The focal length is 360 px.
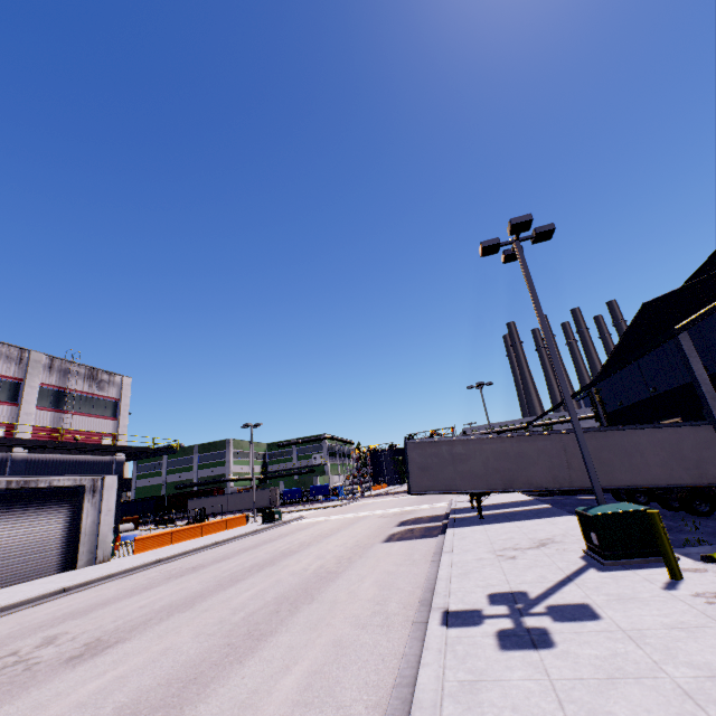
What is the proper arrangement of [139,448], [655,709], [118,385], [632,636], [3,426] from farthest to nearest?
1. [118,385]
2. [139,448]
3. [3,426]
4. [632,636]
5. [655,709]

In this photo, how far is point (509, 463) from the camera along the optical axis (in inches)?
701

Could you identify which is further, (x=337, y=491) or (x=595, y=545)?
(x=337, y=491)

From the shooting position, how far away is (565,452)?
56.8 feet

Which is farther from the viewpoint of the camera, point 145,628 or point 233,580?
point 233,580

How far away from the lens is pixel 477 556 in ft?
34.3

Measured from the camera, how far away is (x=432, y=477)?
1855 centimetres

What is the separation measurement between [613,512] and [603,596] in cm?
255

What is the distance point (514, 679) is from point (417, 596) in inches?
182

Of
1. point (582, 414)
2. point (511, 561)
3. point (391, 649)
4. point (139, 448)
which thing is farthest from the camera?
point (582, 414)

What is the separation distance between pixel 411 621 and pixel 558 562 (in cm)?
422

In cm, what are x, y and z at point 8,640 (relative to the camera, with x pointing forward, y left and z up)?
(954, 932, -753)

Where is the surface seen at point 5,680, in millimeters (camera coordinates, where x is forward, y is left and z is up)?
(7004, 6905, -6314)

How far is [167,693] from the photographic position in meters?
5.68

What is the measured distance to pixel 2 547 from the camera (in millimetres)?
16859

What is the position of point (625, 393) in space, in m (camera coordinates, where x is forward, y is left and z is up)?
(26.16, -19.58, -2.57)

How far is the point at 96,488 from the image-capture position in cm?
2147

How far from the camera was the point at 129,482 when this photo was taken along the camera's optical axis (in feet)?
102

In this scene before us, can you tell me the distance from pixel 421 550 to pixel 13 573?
761 inches

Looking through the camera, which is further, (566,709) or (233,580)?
(233,580)

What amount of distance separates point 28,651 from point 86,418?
86.4 ft

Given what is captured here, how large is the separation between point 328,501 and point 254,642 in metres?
55.9

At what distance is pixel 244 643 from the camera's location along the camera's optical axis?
283 inches
